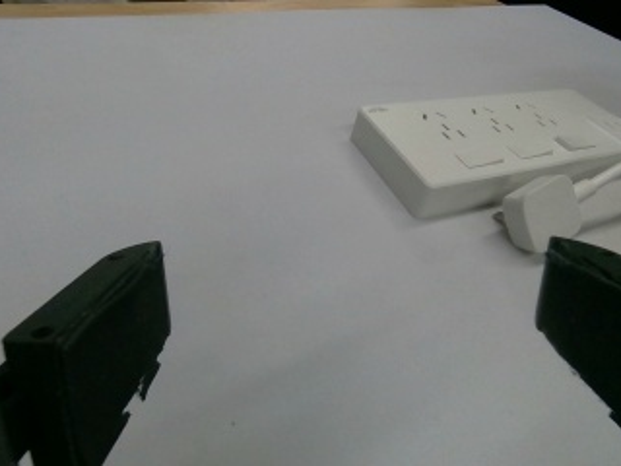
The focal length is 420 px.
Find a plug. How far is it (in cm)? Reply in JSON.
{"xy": [540, 208], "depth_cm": 22.2}
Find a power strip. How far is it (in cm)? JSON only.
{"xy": [455, 150], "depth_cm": 25.8}
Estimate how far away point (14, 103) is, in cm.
26.4
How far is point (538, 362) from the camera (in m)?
0.188
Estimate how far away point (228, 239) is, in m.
0.212
